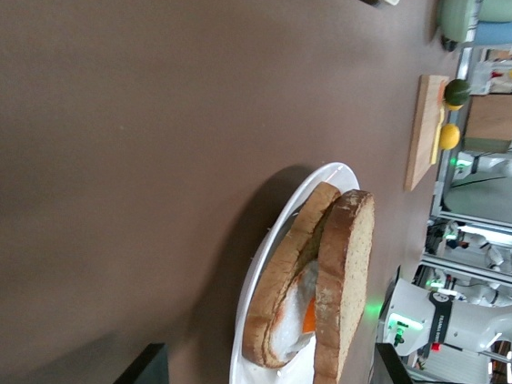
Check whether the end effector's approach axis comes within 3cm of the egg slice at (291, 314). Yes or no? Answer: yes
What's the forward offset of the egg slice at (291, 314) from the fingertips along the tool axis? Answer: 8.0cm
